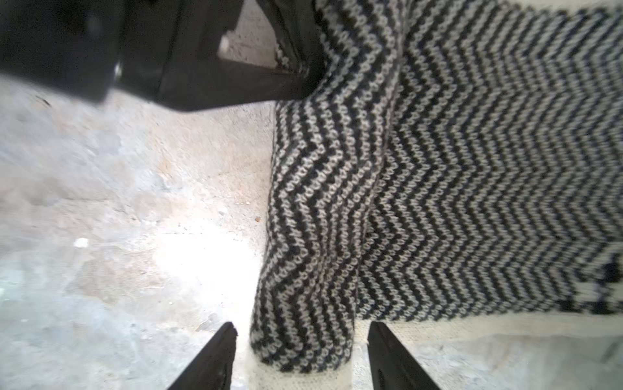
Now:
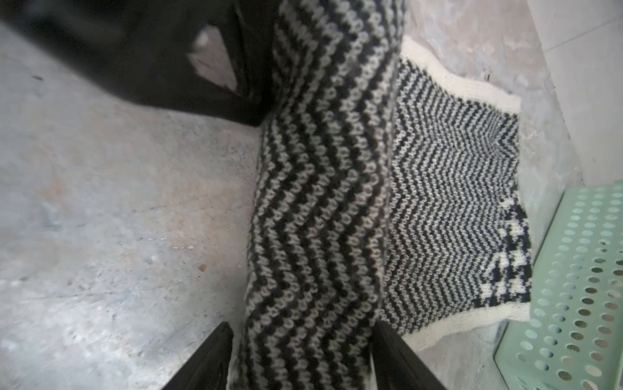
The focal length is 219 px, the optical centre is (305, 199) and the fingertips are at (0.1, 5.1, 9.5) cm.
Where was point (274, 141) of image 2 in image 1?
[292, 121]
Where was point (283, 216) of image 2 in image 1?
[295, 187]
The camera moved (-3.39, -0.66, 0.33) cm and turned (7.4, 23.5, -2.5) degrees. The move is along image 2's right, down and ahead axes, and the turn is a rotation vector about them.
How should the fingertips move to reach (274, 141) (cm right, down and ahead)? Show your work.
Same point in image 1: (292, 121)
Lens distortion: small
Corrected for the turn = (292, 121) rotated by (-7.4, -23.5, 2.5) degrees = (200, 143)
Shift in x = 200 − 274 = -74 px
Pixels from centre = 200 − 305 = -105 px
Depth = (focal length × move right − pixels from centre × move ahead) / shift = (219 × (-3.39) − (-105) × 0.33) / (-74) = (-742.41 − (-34.65)) / (-74) = -707.76 / (-74) = 9.6 cm
Right of the camera = (x − centre x) × depth / focal length = (274 − 305) × 9.6 / 219 = -1.4 cm
Down from the camera = (y − centre y) × depth / focal length = (141 − 199) × 9.6 / 219 = -2.5 cm
Offset = (right, down, depth) − fingertips = (-1.4, -2.5, 9.6) − (0.1, 5.1, 9.5) = (-1.5, -7.6, 0.1) cm
Between the fingers? no
